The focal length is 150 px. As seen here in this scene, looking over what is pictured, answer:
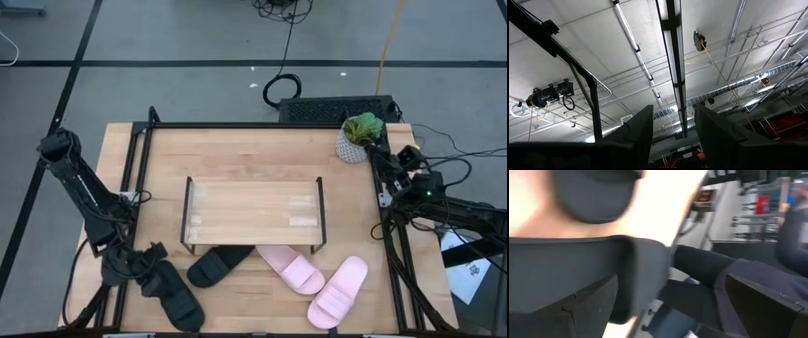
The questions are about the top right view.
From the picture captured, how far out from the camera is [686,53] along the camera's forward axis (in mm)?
3141

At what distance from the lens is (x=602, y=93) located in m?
3.430

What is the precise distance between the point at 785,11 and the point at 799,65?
2.227m

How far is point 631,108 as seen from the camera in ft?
14.298

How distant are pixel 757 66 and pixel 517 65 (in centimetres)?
545.4

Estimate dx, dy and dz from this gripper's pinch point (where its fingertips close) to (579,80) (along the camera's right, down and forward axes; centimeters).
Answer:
(-47.2, -4.7, 76.8)

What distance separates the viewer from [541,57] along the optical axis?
2.244 metres

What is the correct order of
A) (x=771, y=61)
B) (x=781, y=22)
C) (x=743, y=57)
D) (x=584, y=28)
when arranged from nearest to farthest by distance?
(x=584, y=28) → (x=781, y=22) → (x=743, y=57) → (x=771, y=61)

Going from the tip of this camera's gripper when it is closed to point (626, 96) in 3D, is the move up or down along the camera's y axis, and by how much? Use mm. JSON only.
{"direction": "down", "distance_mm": 262}

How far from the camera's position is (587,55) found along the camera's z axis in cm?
249.2

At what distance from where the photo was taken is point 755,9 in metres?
2.680

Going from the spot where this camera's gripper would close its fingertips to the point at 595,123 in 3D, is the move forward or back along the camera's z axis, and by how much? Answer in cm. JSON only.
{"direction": "forward", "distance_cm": 77.3}

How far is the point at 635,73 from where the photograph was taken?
3221mm

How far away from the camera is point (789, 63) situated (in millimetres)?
4456

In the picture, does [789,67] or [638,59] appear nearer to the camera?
[638,59]

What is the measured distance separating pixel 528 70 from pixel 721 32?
3401 mm

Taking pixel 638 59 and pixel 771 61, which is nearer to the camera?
pixel 638 59

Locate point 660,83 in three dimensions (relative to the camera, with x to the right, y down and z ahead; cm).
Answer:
(4.3, -2.9, 365.8)

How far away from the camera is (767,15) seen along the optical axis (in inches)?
113.33

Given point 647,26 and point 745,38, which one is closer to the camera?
point 647,26

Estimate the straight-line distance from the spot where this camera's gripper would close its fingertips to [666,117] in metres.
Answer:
4.938

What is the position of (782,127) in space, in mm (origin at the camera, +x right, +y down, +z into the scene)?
(3539, 1230, 4333)

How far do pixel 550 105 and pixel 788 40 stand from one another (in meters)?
5.593

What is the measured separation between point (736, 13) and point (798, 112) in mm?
4132

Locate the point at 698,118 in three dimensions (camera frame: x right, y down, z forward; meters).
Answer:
(0.025, 0.022, 0.097)

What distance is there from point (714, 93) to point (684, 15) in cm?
289.7

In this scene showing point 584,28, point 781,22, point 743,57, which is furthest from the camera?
point 743,57
